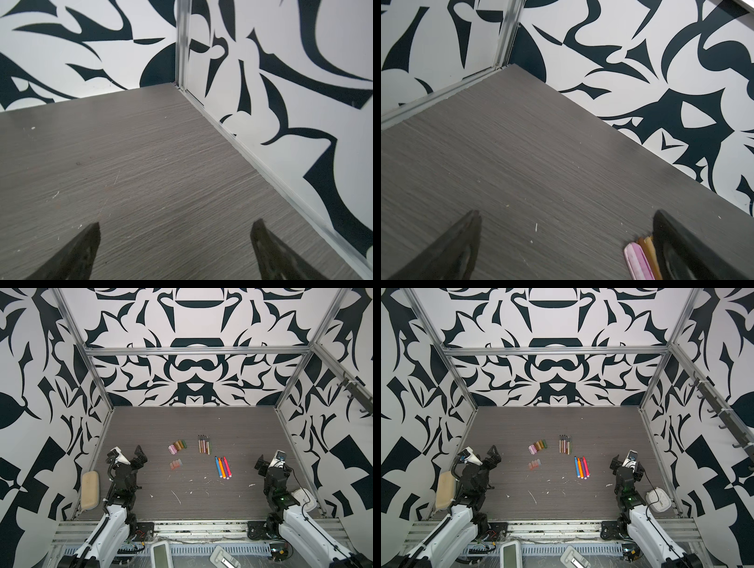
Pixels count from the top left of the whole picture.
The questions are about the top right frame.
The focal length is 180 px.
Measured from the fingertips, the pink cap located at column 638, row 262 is 26 cm away.
